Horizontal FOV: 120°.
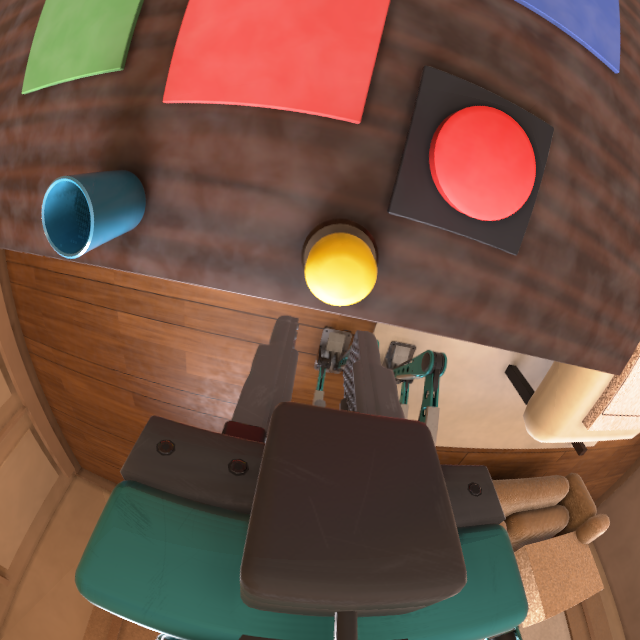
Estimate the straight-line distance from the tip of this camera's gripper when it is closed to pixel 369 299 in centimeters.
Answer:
15.0

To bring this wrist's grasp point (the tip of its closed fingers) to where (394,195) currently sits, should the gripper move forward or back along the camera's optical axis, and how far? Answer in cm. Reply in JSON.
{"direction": "forward", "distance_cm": 7.9}

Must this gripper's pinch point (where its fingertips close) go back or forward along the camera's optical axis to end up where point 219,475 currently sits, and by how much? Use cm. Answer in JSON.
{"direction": "back", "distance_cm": 9.9}

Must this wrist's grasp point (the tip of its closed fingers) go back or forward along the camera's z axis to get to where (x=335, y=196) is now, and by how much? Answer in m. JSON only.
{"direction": "forward", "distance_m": 0.093}

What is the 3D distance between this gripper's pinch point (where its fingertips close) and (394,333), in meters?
1.077

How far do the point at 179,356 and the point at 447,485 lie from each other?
1429mm

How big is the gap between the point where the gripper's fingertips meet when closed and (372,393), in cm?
5.2

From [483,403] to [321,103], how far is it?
1.552 meters

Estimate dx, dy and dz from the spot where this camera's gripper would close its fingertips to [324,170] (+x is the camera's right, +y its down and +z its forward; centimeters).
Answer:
(0.3, -14.1, 8.3)

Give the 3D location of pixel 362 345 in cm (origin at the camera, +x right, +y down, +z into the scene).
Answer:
(2.0, 1.2, 13.9)

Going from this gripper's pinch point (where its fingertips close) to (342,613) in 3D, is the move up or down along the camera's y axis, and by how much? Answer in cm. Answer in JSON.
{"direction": "down", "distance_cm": 2.8}

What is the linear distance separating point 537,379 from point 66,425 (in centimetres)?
320.3

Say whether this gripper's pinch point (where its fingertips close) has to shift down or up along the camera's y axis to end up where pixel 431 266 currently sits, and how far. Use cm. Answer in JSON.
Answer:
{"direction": "up", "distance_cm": 6.5}

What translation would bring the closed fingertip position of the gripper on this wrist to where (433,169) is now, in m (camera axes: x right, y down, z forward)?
(0.091, -0.135, 0.057)

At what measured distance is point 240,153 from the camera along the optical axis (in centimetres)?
23.4

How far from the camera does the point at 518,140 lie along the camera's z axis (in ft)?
0.611

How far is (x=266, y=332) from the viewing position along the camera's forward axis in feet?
4.038

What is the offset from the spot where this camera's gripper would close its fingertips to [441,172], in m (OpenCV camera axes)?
(0.094, -0.130, 0.051)

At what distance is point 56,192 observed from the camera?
6.92 inches

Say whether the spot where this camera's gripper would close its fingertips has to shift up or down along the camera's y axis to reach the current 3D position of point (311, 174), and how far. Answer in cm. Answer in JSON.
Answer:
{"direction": "up", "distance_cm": 13.8}
